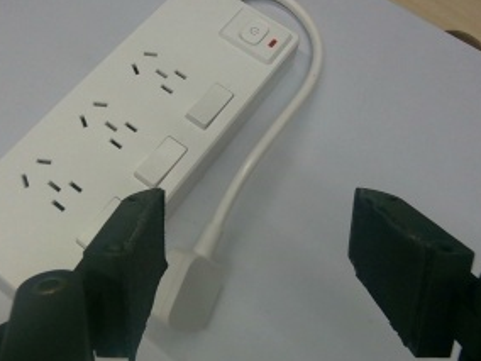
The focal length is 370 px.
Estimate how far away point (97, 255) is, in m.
0.072
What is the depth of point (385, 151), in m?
0.233
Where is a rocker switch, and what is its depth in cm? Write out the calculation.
Position in the image: (160, 160)
Edge pixels: (144, 181), (177, 141)
Size in pixels = √((177 - 144)² + (181 - 141)²) = 52 px
Real size ≈ 2.9 cm
Depth = focal length · real size / size in pixels = 370 · 2.9 / 52 = 20.6 cm
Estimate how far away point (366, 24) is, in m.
0.265
